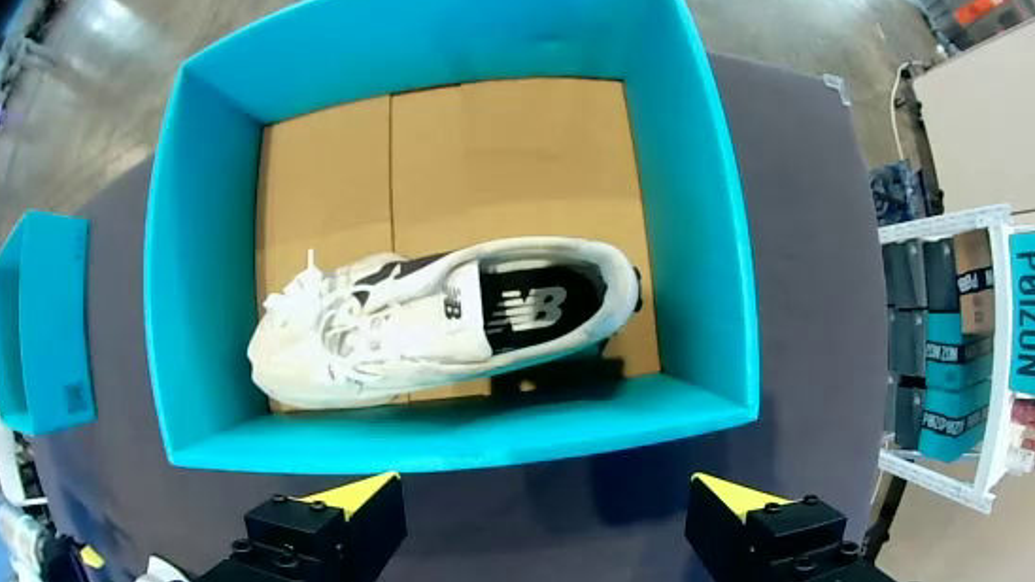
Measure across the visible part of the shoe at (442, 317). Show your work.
Actual size ≈ 7.0 cm
Endpoints: (438, 256), (448, 382)
Apparent size = √((448 - 438)² + (382 - 256)²) = 126 px
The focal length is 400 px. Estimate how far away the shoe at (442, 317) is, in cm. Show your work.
Depth = focal length × actual size / apparent size = 400 × 7.0 / 126 = 22.2 cm
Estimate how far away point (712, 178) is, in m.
0.199
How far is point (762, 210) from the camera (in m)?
0.335
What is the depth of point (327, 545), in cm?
6.6
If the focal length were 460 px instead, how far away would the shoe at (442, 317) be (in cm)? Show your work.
Depth = focal length × actual size / apparent size = 460 × 7.0 / 126 = 25.6 cm
